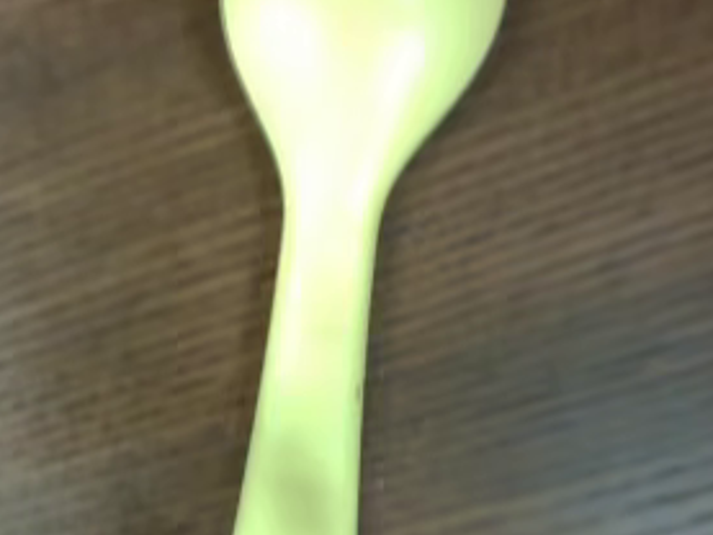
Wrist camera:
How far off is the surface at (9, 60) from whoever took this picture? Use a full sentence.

In this image, the depth of the surface at (9, 60) is roughly 0.107 m.

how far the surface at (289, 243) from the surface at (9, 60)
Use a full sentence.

A string stretched from the surface at (289, 243) to the surface at (9, 60) would measure 0.045 m.

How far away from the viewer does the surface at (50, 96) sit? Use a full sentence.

The depth of the surface at (50, 96) is 0.108 m.

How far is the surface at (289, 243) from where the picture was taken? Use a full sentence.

The picture puts the surface at (289, 243) at a depth of 0.108 m.

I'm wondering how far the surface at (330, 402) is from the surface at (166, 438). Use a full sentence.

The distance separating the surface at (166, 438) and the surface at (330, 402) is roughly 0.024 m.

